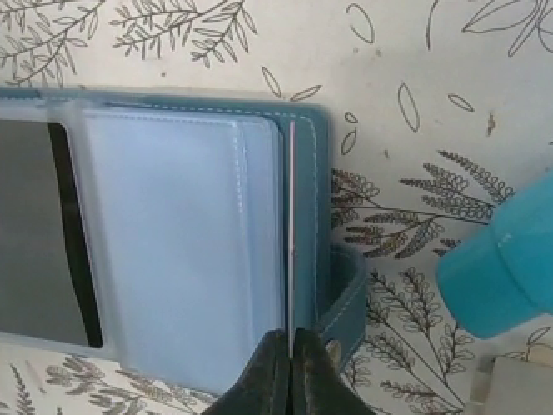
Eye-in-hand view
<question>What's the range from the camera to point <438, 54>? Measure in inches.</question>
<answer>roughly 7 inches</answer>
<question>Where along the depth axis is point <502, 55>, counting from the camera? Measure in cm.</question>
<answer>roughly 16 centimetres</answer>
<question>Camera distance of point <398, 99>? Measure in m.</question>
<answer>roughly 0.17 metres</answer>
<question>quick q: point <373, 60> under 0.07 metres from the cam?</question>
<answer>no</answer>
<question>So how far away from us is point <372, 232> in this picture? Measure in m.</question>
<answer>roughly 0.19 metres</answer>
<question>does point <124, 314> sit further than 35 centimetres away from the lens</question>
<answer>no</answer>
